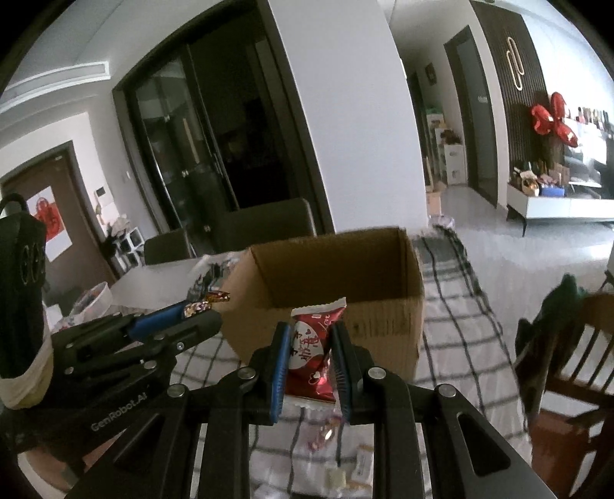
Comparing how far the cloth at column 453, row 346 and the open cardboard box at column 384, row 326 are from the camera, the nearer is the open cardboard box.
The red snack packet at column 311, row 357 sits 11cm from the camera.
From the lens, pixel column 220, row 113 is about 132cm away.
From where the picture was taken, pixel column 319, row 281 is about 37cm away.
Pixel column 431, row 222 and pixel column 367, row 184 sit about 64cm from each other.
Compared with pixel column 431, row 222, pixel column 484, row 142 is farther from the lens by 46cm.
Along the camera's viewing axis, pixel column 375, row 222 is 140cm out.
